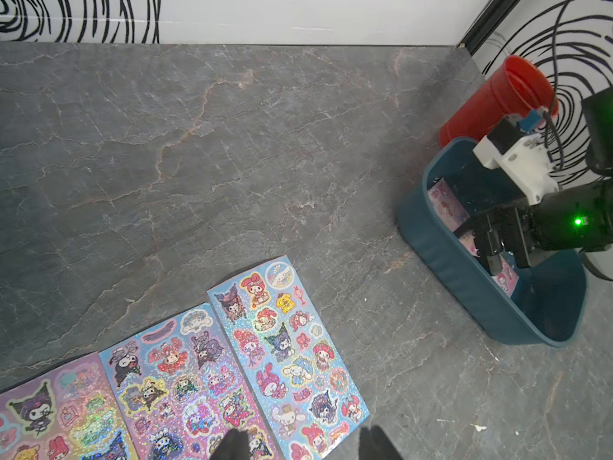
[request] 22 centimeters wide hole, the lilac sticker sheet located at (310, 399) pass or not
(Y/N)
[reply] Y.
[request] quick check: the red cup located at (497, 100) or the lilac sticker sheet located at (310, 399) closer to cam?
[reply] The lilac sticker sheet is in front.
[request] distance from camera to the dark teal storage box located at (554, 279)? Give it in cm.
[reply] Roughly 41.0 centimeters.
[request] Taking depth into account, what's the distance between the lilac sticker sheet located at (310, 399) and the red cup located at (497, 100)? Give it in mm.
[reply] That's roughly 414 millimeters.
